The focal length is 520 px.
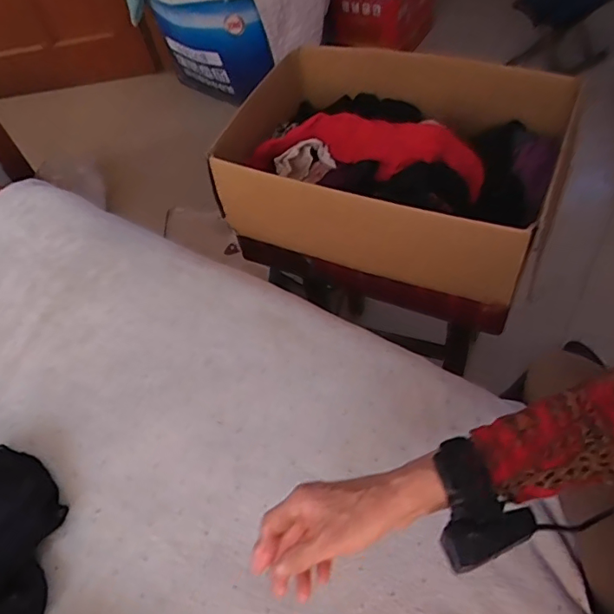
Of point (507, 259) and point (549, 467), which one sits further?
point (507, 259)

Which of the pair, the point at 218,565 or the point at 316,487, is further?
the point at 218,565

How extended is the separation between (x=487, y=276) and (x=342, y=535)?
41.6cm

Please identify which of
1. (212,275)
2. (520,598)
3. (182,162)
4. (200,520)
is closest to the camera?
(520,598)

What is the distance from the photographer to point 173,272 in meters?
0.756

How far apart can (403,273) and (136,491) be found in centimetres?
44.8

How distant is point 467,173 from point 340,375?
14.59 inches

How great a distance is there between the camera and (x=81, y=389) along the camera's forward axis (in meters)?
0.652

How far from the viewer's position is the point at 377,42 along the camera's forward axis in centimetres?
195.4

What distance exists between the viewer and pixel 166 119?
5.281 ft

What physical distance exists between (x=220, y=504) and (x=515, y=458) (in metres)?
0.324

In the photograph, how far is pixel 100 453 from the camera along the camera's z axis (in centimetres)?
60.2

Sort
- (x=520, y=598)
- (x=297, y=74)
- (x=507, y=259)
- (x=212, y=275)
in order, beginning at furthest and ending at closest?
(x=297, y=74) → (x=212, y=275) → (x=507, y=259) → (x=520, y=598)

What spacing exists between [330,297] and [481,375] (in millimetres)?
579

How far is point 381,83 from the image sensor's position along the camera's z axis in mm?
886

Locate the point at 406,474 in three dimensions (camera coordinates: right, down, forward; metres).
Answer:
(0.076, 0.128, 0.398)

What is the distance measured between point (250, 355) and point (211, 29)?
1.363 meters

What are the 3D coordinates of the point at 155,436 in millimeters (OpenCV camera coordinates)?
(-177, 152, 609)

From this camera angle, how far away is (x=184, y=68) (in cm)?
186.8

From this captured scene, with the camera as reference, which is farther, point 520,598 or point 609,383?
point 520,598

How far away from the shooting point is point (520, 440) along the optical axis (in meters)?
0.376

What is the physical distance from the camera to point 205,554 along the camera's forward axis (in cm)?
53.2

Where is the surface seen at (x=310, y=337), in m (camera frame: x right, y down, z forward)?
(0.005, 0.040, 0.668)
